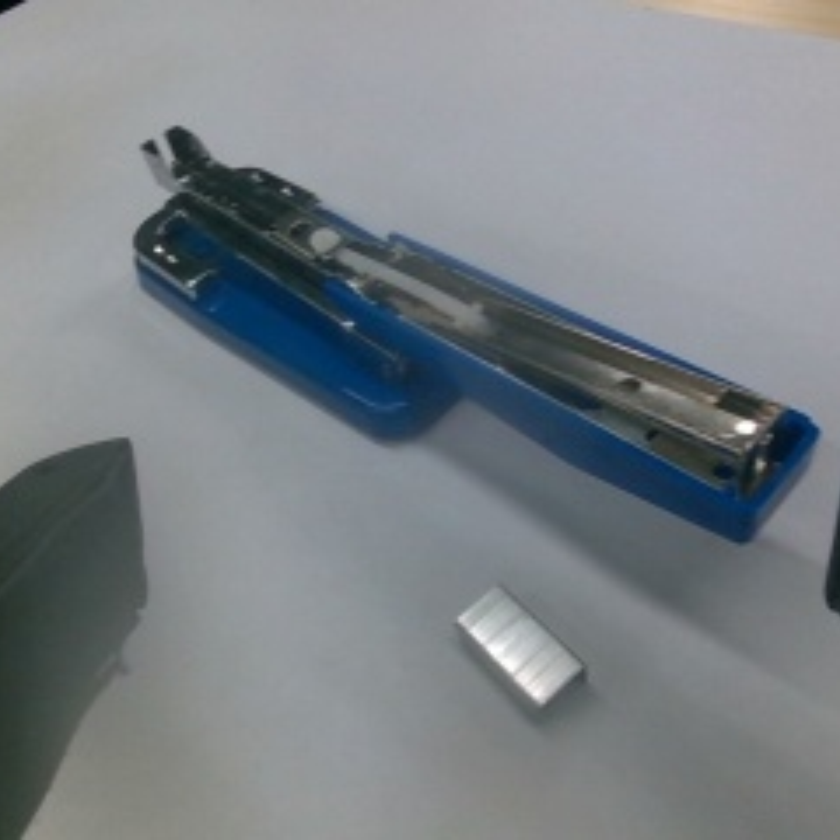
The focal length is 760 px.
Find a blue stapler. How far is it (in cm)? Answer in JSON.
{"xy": [362, 316], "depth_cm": 18.5}
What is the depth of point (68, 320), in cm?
25.4
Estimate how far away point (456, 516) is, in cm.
17.5
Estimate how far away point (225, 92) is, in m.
0.343
